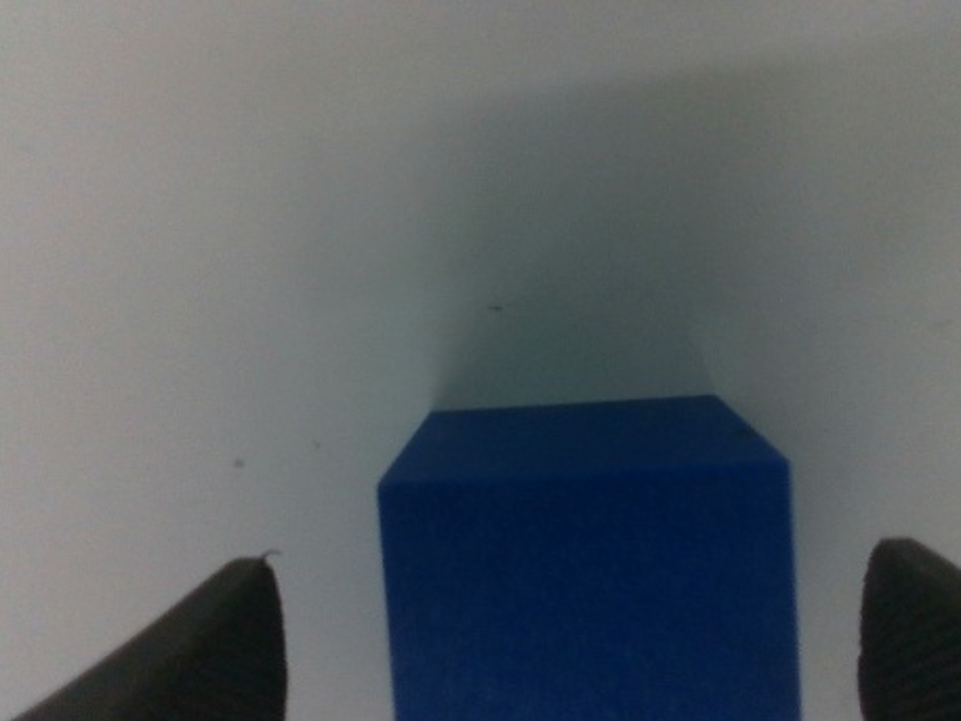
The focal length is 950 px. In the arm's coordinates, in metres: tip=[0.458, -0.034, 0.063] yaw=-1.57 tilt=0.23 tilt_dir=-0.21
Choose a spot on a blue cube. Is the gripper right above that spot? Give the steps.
Blue cube: at (587, 518)
Spot straight below the gripper: (569, 625)
Error right in the image ~ 0.003 m
Error up in the image ~ 0.013 m
Image right, in the arm's axes = (cos(yaw), sin(yaw)) = (cos(-1.57), sin(-1.57)) = (0.001, -1.000)
Image up, in the arm's axes = (-sin(yaw), cos(yaw)) = (1.000, 0.001)
Move = error right * image right + error up * image up = 0.003 * (0.001, -1.000) + 0.013 * (1.000, 0.001) = (0.013, -0.003) m
Target = tip + move = (0.458, -0.034) + (0.013, -0.003) = (0.471, -0.037) m
Length of the move = sqrt(0.013**2 + (-0.003)**2) = 0.013 m
Lined up (within 0.02 m)? 0.013 < 0.02, so yes
